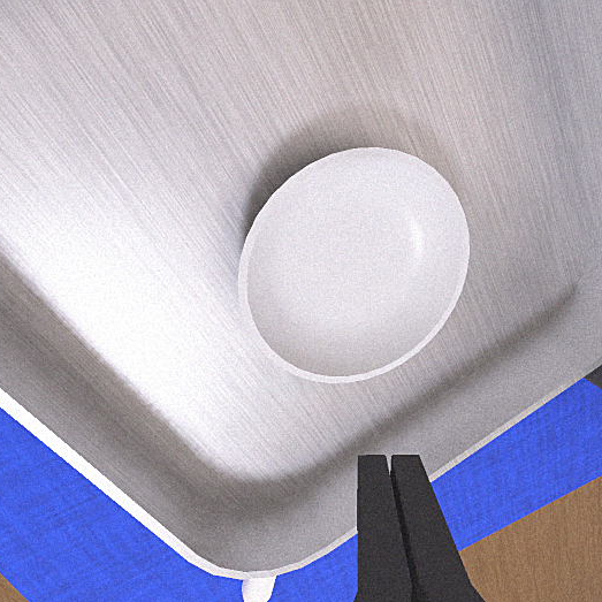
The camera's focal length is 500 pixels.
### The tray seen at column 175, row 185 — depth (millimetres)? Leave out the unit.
165

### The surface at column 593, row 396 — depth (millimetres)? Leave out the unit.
276

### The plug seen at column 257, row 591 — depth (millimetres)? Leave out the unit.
239

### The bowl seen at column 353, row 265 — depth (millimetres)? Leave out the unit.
192

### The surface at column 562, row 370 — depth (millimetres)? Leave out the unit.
214

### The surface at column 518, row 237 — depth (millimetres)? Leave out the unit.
214

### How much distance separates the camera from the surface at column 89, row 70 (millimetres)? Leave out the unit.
146

